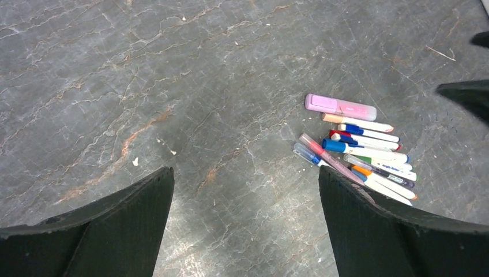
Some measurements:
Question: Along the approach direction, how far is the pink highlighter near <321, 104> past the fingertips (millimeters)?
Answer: Roughly 187 millimeters.

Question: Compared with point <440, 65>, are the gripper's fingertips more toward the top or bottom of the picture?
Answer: The gripper's fingertips are closer to the bottom edge than point <440, 65>.

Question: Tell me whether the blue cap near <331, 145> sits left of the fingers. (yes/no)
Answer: no

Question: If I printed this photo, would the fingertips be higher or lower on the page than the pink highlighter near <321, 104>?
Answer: The fingertips are lower in the photo.

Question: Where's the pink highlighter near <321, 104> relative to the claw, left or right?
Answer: Right, that's it.

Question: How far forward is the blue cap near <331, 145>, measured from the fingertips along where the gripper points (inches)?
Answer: 5.3 inches along the approach axis.

